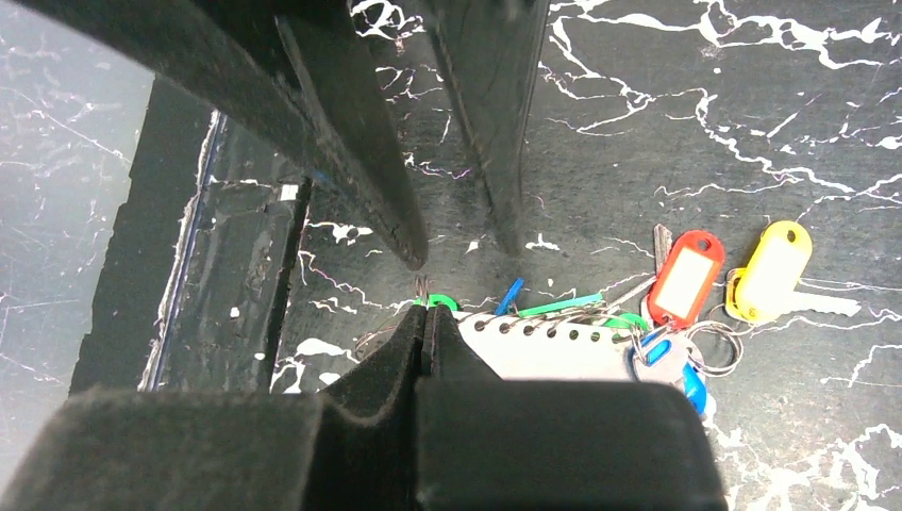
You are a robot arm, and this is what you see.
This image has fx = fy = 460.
In reality, the yellow tag at pixel [778, 263] is 0.022 m wide.
The physical length of the yellow tag at pixel [778, 263] comes to roughly 0.048 m.
The yellow tag at pixel [778, 263] lies at roughly 0.200 m from the camera.
